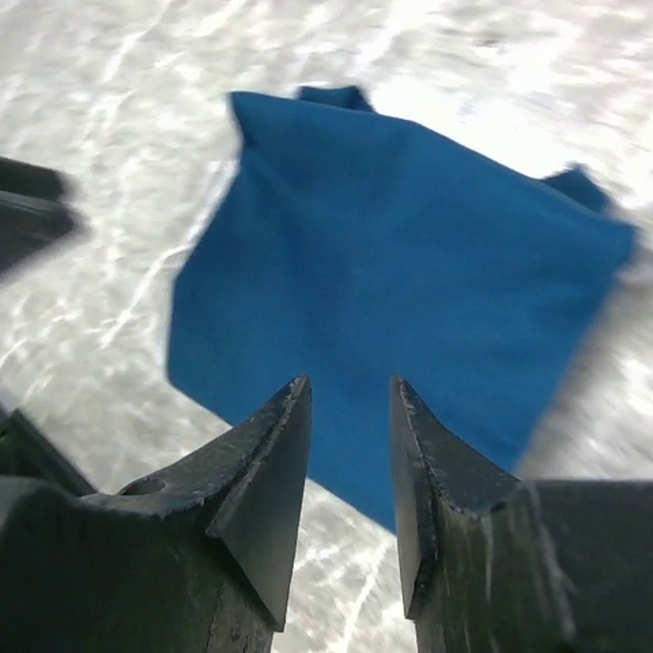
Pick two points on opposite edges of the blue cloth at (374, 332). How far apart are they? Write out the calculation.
Real span ≈ 19.8 cm
Edges: (320, 483), (445, 137)
Apparent span = sqrt((445 - 320)^2 + (483 - 137)^2) = 368 px
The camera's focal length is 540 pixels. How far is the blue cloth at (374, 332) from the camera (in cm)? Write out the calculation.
Distance = focal length * real span / apparent span = 540 * 19.8 / 368 = 29.1 cm
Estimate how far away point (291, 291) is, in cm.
31.0
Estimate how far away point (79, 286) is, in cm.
43.7
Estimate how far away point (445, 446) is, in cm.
9.4
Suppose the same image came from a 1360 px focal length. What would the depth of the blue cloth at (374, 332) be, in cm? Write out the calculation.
Distance = focal length * real span / apparent span = 1360 * 19.8 / 368 = 73.2 cm
